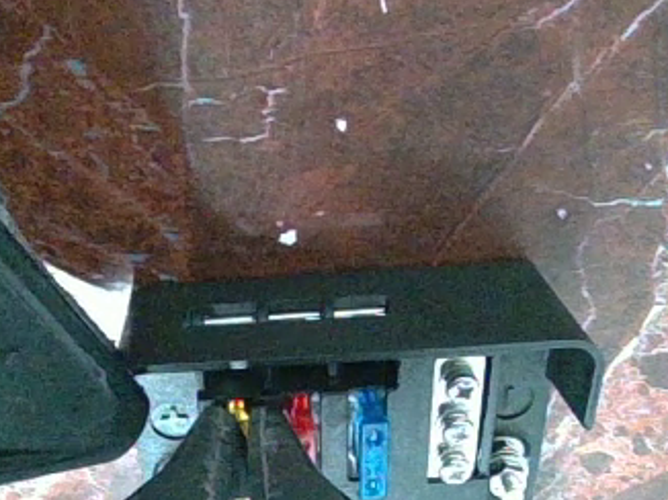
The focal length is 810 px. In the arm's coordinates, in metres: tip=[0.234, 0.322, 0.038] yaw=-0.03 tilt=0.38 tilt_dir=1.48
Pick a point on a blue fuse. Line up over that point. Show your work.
Blue fuse: pixel (369, 419)
Going straight down, the gripper lands at: (220, 341)
Gap right in the picture ≈ 0.028 m
Gap up in the picture ≈ -0.001 m
Picture right, in the arm's axes = (cos(yaw), sin(yaw)) = (cos(-0.03), sin(-0.03)) = (1.000, -0.030)
Picture up, in the arm's axes = (-sin(yaw), cos(yaw)) = (0.030, 1.000)
Move = gap right * picture right + gap up * picture up = 0.028 * (1.000, -0.030) + (-0.001) * (0.030, 1.000) = (0.028, -0.002) m
New position = tip + move = (0.234, 0.322) + (0.028, -0.002) = (0.262, 0.320) m
Length of the move = sqrt(0.028^2 + (-0.002)^2) = 0.028 m
Lined up already (within 0.02 m)? 0.028 >= 0.02, so no
